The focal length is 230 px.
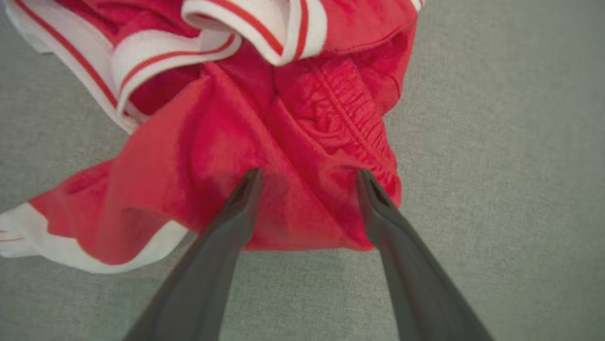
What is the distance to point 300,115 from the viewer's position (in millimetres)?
105

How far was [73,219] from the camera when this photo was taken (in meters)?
0.09

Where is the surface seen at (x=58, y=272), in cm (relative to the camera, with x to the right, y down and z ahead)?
(-13.9, 6.1, 12.3)

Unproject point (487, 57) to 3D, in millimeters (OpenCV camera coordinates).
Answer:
(156, -90, 188)

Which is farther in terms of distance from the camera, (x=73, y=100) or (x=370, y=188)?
(x=73, y=100)

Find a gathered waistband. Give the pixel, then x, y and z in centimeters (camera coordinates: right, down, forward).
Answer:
[347, 128], at (2.0, -1.6, 10.4)

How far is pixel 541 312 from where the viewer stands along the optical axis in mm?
187

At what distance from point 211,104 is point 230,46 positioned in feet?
0.10

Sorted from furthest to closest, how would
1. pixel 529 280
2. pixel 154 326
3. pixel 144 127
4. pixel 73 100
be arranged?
pixel 529 280, pixel 73 100, pixel 144 127, pixel 154 326

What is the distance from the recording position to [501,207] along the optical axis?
0.18 m

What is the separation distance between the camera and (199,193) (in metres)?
0.09

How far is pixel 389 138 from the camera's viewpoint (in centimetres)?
16.2

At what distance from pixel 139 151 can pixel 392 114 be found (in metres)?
0.15

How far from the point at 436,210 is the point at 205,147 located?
0.16 m

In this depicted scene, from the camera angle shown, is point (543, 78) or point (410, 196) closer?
point (410, 196)

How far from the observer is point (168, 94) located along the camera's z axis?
0.351 ft

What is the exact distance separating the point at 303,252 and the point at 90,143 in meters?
0.14

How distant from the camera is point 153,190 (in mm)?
77
